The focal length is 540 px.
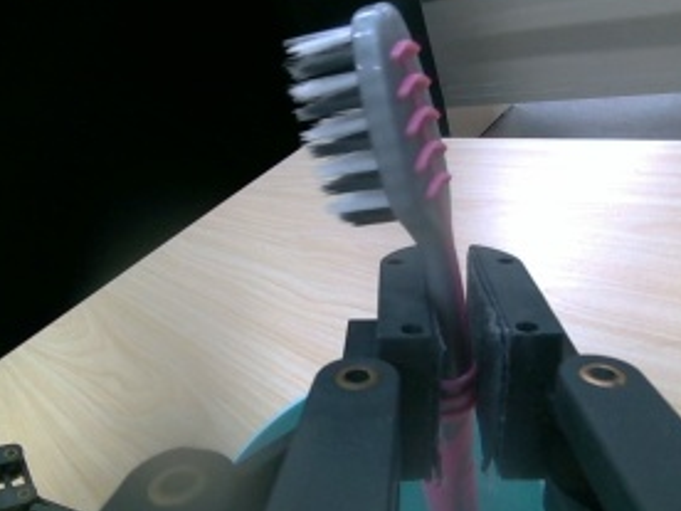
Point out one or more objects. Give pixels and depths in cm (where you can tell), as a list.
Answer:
- teal mug (277, 430)
- toothbrush (413, 164): 7.5 cm

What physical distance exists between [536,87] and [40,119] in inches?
48.69

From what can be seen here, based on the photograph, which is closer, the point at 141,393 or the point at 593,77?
the point at 141,393

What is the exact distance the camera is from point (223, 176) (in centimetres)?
139.8

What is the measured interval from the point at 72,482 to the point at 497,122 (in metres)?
1.994

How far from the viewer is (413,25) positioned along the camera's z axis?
1215mm

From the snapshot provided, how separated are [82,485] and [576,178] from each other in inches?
14.87

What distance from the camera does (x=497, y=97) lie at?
1.605 metres

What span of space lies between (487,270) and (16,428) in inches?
16.59

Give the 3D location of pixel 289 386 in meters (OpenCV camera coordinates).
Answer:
(-0.029, 0.077, 0.322)

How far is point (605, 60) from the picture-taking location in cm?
133.7

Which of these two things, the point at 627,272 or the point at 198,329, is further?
the point at 198,329

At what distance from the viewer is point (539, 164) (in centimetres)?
42.0

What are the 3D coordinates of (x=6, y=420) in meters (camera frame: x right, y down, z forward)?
(-0.243, 0.121, 0.419)

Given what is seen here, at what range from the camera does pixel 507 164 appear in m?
0.441

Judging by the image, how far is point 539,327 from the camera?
0.244 feet

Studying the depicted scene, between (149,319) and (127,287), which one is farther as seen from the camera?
(127,287)

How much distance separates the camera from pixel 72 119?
3.844 ft
